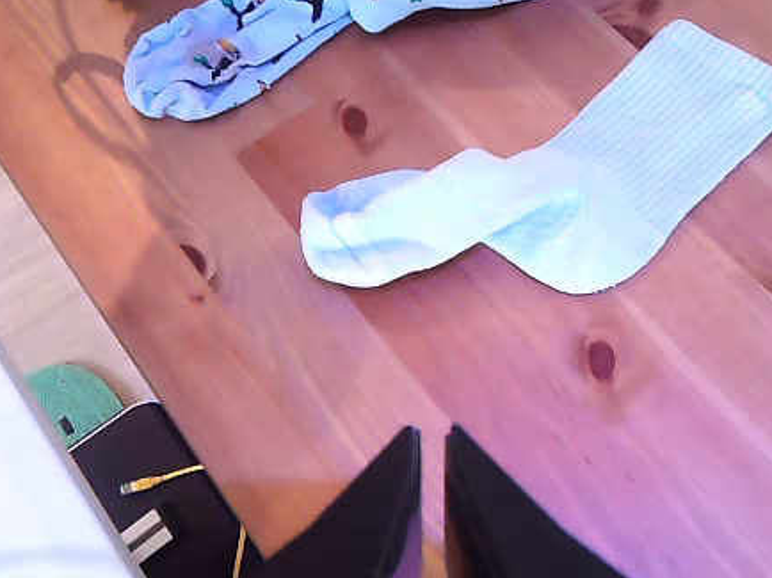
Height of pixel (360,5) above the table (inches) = 0.7
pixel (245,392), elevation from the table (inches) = 0.0
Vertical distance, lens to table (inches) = 12.3
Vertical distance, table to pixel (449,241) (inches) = 0.8
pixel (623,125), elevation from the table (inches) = 0.7
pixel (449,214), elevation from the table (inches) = 1.0
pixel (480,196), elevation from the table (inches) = 1.1
